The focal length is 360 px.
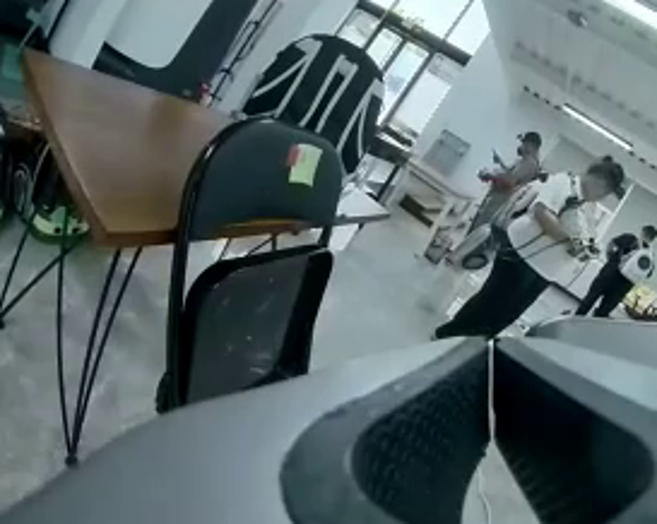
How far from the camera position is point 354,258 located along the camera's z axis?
2862mm

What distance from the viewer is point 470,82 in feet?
14.14

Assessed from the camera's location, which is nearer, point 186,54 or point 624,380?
point 624,380

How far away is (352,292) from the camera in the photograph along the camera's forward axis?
2397 mm

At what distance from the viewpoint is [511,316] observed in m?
2.08

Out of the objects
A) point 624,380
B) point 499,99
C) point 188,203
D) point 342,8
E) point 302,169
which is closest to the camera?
point 624,380

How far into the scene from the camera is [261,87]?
867 mm

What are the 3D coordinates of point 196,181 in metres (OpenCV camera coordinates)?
(-0.200, -0.110, 0.567)

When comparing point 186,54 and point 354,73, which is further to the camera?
point 186,54

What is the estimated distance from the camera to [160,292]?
1574 mm

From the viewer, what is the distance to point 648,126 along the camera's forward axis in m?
3.02

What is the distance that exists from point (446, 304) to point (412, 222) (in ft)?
6.47

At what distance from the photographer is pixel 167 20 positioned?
175.6 centimetres

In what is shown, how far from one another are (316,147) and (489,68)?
4.62m

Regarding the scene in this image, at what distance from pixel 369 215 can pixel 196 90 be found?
159.3 cm

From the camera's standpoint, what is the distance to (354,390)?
0.09 m

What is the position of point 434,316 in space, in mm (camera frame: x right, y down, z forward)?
(727, 408, 2615)

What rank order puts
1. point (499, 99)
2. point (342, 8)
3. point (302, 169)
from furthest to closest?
1. point (499, 99)
2. point (342, 8)
3. point (302, 169)

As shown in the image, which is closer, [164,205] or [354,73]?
[164,205]

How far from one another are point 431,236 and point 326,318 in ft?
6.56

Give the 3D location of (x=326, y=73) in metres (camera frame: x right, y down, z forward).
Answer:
(-0.031, -0.444, 0.832)

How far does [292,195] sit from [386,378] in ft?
2.34

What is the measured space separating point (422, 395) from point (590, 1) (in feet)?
11.67
